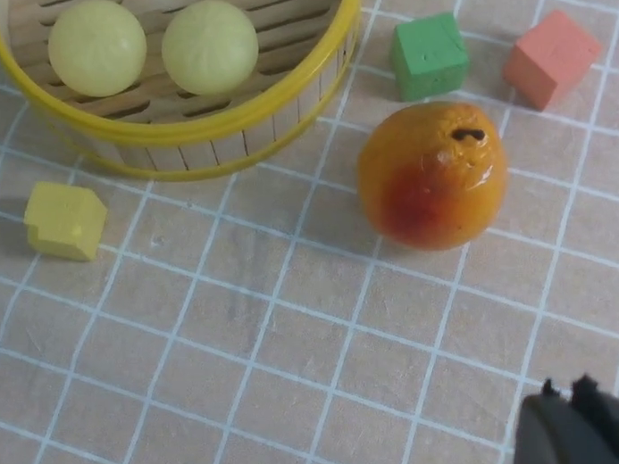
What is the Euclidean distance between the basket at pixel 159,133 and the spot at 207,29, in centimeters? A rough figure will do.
7 cm

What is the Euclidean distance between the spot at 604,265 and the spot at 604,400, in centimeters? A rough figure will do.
40 cm

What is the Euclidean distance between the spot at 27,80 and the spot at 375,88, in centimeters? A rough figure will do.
21 cm

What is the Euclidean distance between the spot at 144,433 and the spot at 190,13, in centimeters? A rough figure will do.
24 cm

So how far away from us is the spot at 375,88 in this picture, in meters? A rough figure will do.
0.52 m

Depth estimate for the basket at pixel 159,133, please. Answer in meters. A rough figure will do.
0.44 m

